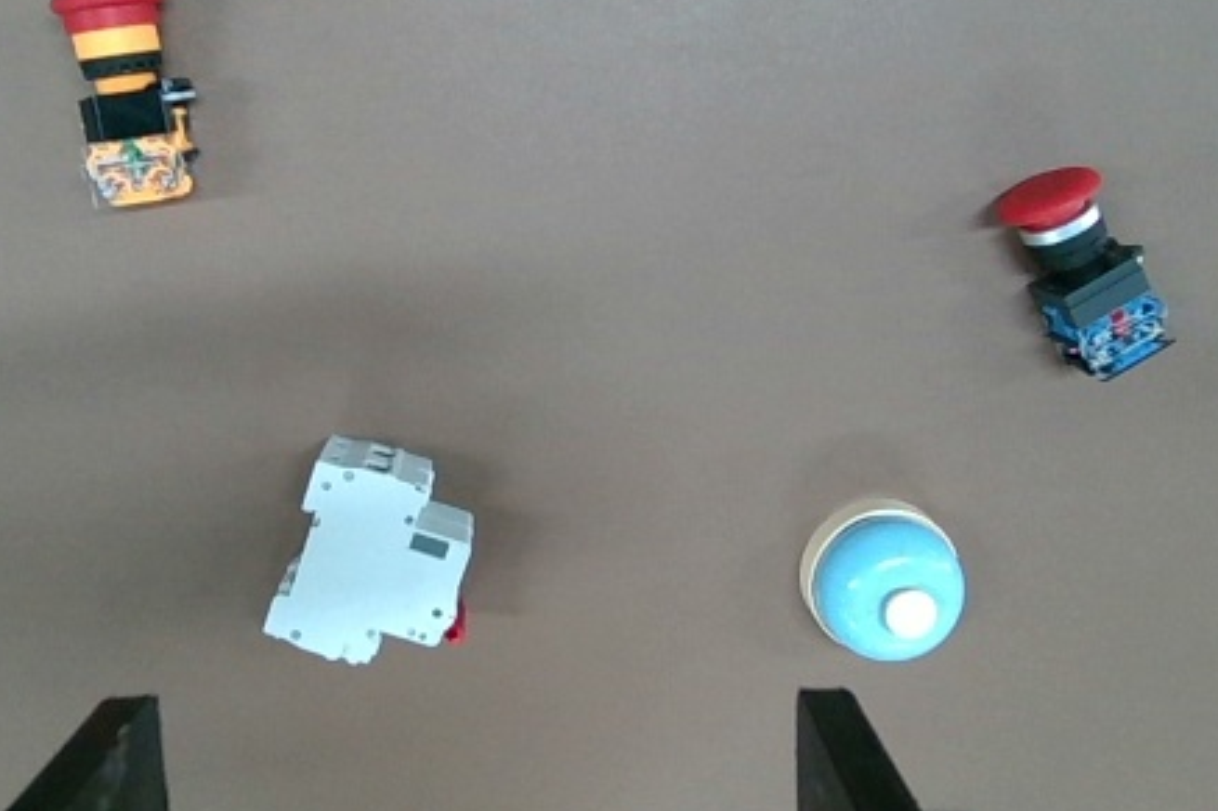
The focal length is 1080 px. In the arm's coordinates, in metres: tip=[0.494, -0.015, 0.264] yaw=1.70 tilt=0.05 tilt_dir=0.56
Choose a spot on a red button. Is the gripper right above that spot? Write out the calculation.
Red button: at (1049, 202)
Where the gripper would land: (500, 358)
Error right in the image ≈ 0.207 m
Error up in the image ≈ 0.061 m
Image right, in the arm's axes = (cos(yaw), sin(yaw)) = (cos(1.70), sin(1.70)) = (-0.129, 0.992)
Image up, in the arm's axes = (-sin(yaw), cos(yaw)) = (-0.992, -0.129)
Move = error right × image right + error up × image up = 0.207 × (-0.129, 0.992) + 0.061 × (-0.992, -0.129) = (-0.087, 0.197) m
Goal = tip + move = (0.494, -0.015) + (-0.087, 0.197) = (0.407, 0.182) m
Length of the move = √((-0.087)² + 0.197²) = 0.215 m
Lined up (within 0.02 m)? 0.215 ≥ 0.02, so no
